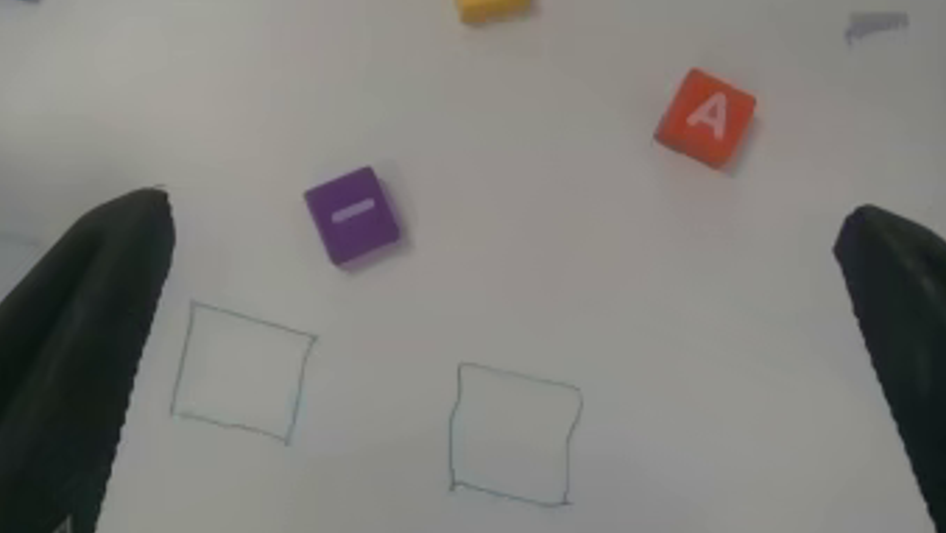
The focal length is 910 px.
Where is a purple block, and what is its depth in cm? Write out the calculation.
Pixel: (350, 210)
Endpoints: (338, 180), (369, 252)
Size in the image = sqrt((369 - 338)**2 + (252 - 180)**2) = 78 px
Real size ~ 3.1 cm
Depth = focal length * real size / size in the image = 910 * 3.1 / 78 = 36.2 cm
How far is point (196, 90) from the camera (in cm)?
38.4
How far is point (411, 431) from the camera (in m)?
0.360
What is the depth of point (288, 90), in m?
0.384
